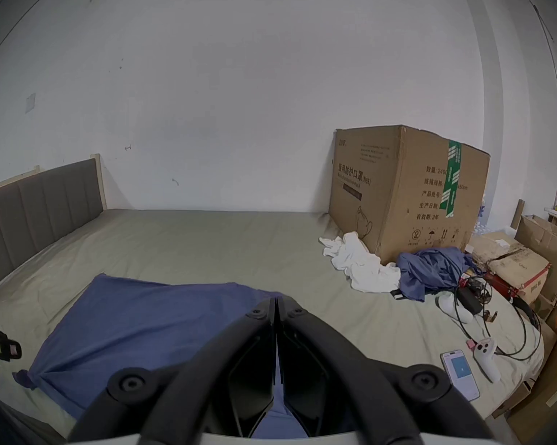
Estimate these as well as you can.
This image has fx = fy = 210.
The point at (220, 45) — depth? 0.813 metres
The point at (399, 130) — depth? 0.496 metres
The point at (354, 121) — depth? 1.027 metres
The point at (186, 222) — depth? 0.974 metres
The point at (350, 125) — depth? 1.034 metres
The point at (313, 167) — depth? 1.123 metres
